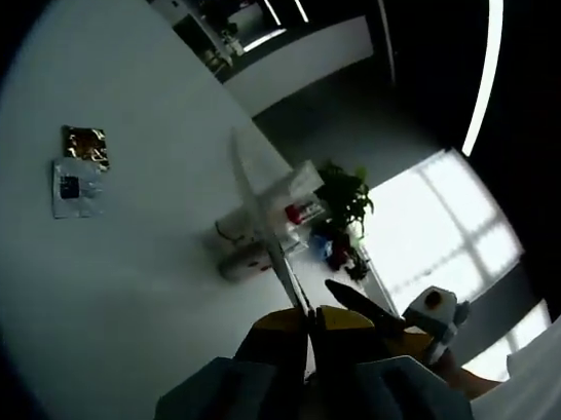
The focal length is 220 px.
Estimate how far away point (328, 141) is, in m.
2.914
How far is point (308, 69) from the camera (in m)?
2.414
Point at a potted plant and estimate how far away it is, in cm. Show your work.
Position in the image: (342, 193)
Endpoints: (338, 269), (346, 173)
Apparent span = sqrt((346 - 338)^2 + (269 - 173)^2) = 96 px
True span ≈ 48.2 cm
Distance = focal length * true span / apparent span = 220 * 48.2 / 96 = 110.5 cm
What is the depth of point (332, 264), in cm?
103.8
